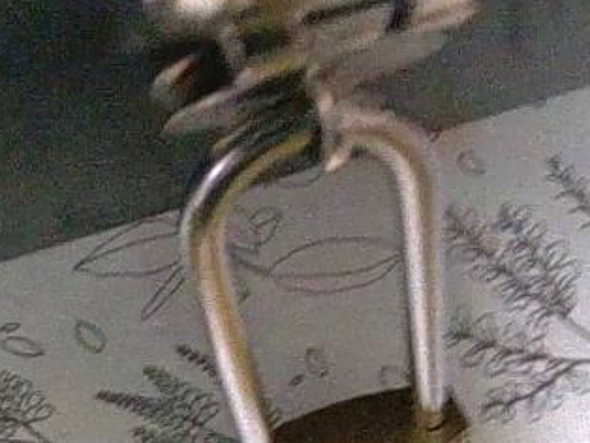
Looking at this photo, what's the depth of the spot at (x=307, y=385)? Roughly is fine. approx. 4 inches
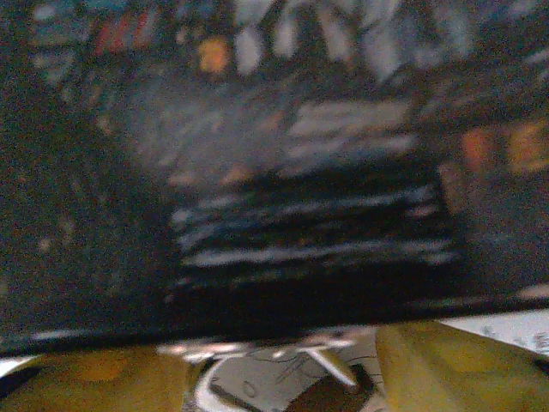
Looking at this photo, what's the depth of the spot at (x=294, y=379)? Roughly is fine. approx. 4 inches
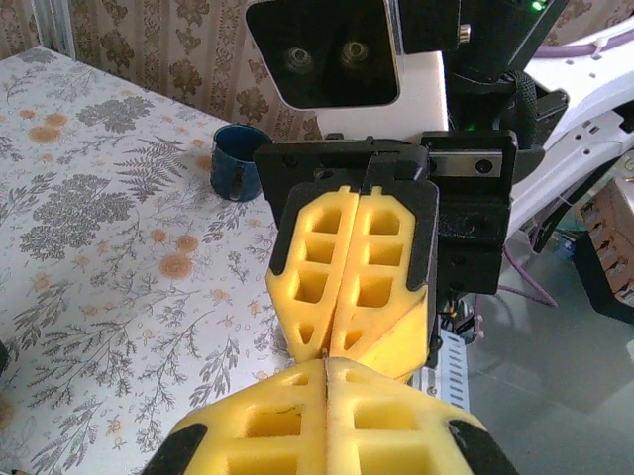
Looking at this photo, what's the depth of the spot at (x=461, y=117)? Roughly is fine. approx. 9 inches
